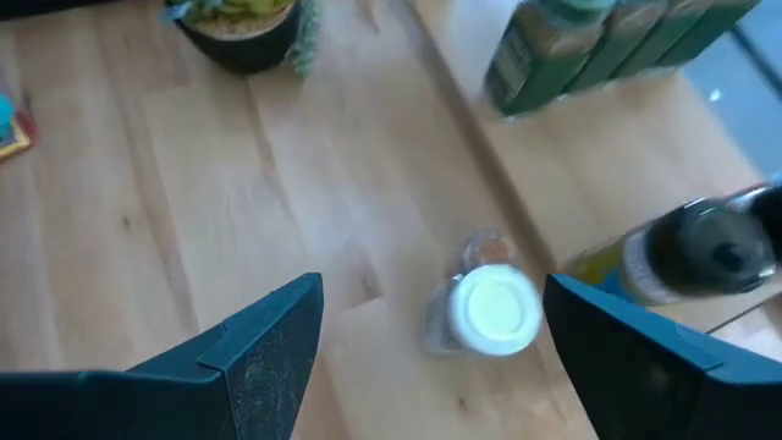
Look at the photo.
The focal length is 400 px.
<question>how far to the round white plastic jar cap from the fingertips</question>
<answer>9.7 cm</answer>
